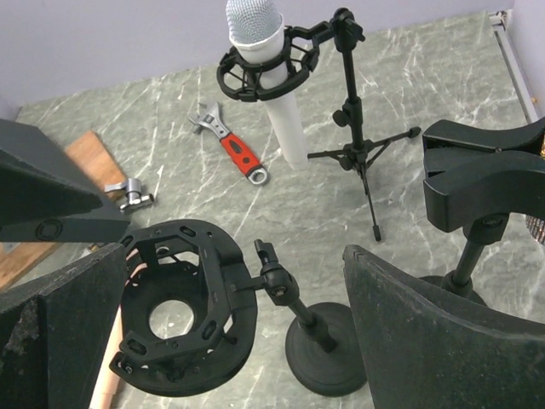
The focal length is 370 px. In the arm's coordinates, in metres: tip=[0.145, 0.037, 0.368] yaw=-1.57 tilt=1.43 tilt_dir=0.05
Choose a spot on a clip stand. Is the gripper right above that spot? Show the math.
Clip stand: at (324, 357)
Spot straight below the gripper: (338, 366)
Gap right in the picture ≈ -0.016 m
Gap up in the picture ≈ 0.011 m
Picture right, in the arm's axes = (cos(yaw), sin(yaw)) = (cos(-1.57), sin(-1.57)) = (0.001, -1.000)
Picture up, in the arm's axes = (-sin(yaw), cos(yaw)) = (1.000, 0.001)
Move = gap right × picture right + gap up × picture up = -0.016 × (0.001, -1.000) + 0.011 × (1.000, 0.001) = (0.011, 0.016) m
Goal = tip + move = (0.145, 0.037) + (0.011, 0.016) = (0.156, 0.053) m
Distance to move = √(0.011² + 0.016²) = 0.019 m
Lined up (within 0.02 m)? 0.019 < 0.02, so yes
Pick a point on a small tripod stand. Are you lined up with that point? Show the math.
Small tripod stand: at (352, 157)
Spot straight below the gripper: (338, 366)
Gap right in the picture ≈ 0.056 m
Gap up in the picture ≈ 0.263 m
Picture right, in the arm's axes = (cos(yaw), sin(yaw)) = (cos(-1.57), sin(-1.57)) = (0.001, -1.000)
Picture up, in the arm's axes = (-sin(yaw), cos(yaw)) = (1.000, 0.001)
Move = gap right × picture right + gap up × picture up = 0.056 × (0.001, -1.000) + 0.263 × (1.000, 0.001) = (0.263, -0.056) m
Goal = tip + move = (0.145, 0.037) + (0.263, -0.056) = (0.408, -0.019) m
Distance to move = √(0.263² + (-0.056)²) = 0.269 m
Lined up (within 0.02 m)? 0.269 ≥ 0.02, so no
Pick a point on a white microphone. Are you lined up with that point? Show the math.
White microphone: at (256, 25)
Spot straight below the gripper: (338, 366)
Gap right in the picture ≈ -0.003 m
Gap up in the picture ≈ 0.224 m
Picture right, in the arm's axes = (cos(yaw), sin(yaw)) = (cos(-1.57), sin(-1.57)) = (0.001, -1.000)
Picture up, in the arm's axes = (-sin(yaw), cos(yaw)) = (1.000, 0.001)
Move = gap right × picture right + gap up × picture up = -0.003 × (0.001, -1.000) + 0.224 × (1.000, 0.001) = (0.224, 0.003) m
Goal = tip + move = (0.145, 0.037) + (0.224, 0.003) = (0.369, 0.040) m
Distance to move = √(0.224² + 0.003²) = 0.224 m
Lined up (within 0.02 m)? 0.224 ≥ 0.02, so no
